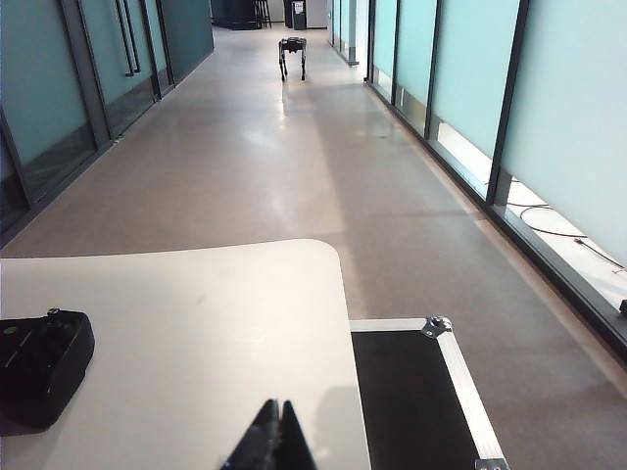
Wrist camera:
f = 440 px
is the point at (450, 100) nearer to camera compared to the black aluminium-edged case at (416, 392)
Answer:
no
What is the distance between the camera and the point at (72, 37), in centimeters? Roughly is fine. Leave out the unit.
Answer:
290
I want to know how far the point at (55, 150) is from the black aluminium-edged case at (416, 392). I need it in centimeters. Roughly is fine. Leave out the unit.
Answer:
275
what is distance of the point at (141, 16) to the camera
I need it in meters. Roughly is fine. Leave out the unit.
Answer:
4.25
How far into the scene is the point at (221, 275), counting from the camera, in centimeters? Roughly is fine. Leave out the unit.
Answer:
54
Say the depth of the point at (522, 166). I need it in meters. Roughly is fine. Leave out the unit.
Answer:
1.98
